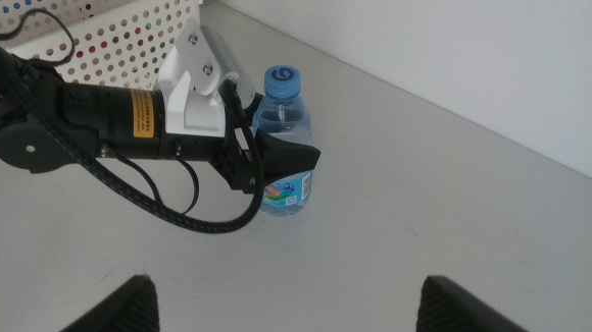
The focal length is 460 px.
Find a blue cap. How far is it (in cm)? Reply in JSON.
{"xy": [282, 74], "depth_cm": 41.2}
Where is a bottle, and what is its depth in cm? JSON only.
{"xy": [282, 117], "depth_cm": 41.7}
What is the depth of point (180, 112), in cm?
34.8
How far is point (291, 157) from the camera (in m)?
0.403
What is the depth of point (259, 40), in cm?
77.8
